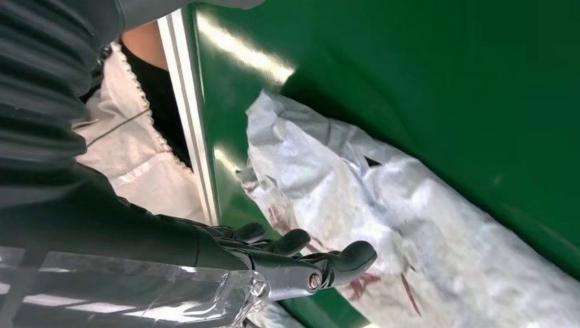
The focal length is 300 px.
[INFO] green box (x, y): Not in the image.
